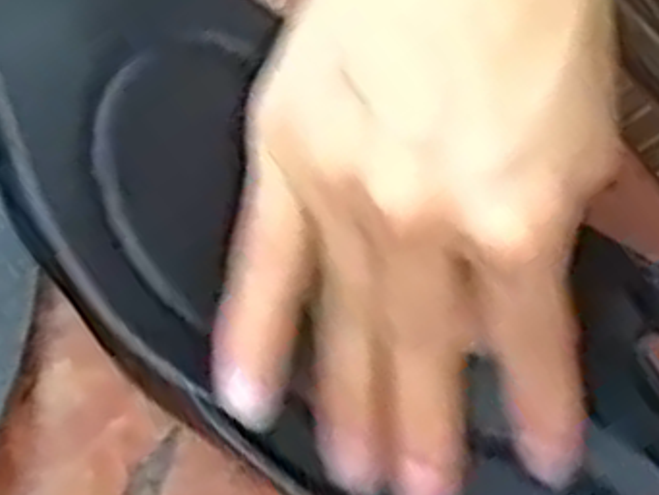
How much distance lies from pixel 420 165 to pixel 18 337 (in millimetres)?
130

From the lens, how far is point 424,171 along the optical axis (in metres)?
0.28

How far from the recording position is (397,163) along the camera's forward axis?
28.2 cm

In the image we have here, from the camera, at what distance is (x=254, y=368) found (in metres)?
0.30

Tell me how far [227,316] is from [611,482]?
0.362 ft

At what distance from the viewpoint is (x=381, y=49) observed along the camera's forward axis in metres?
0.29

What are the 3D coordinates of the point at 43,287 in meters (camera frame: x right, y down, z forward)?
(-0.078, 0.011, 0.355)

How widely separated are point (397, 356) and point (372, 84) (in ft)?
0.23

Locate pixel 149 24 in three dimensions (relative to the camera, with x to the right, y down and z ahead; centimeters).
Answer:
(-4.4, -5.5, 31.7)

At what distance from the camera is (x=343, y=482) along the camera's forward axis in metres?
0.33

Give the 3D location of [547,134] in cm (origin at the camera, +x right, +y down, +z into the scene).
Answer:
(4.6, -2.4, 27.8)

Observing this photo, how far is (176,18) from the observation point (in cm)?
31.6

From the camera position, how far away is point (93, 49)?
314 millimetres

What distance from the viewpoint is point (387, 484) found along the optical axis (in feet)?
1.09

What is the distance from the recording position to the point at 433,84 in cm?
28.2
